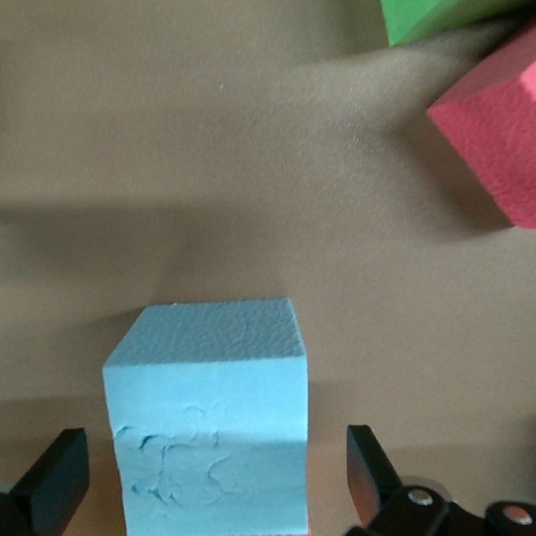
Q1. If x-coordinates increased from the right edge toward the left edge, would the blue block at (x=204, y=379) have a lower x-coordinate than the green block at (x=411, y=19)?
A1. no

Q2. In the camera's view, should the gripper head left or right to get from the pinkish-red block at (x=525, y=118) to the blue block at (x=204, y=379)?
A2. left

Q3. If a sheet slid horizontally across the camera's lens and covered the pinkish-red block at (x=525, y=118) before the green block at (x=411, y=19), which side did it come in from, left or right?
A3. right

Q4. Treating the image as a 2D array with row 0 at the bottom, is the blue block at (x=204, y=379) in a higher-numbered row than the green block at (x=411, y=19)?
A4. no

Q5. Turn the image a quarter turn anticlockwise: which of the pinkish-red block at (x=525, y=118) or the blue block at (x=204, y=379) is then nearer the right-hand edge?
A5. the blue block

